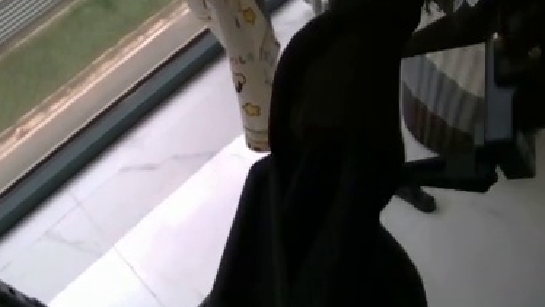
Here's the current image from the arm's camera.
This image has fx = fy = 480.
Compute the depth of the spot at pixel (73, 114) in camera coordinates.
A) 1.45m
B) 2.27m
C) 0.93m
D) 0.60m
A
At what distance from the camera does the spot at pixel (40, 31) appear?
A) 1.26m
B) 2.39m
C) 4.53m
A
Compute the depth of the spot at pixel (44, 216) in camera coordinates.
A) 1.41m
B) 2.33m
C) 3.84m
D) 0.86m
A
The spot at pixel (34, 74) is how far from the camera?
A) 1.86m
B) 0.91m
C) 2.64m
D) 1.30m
D
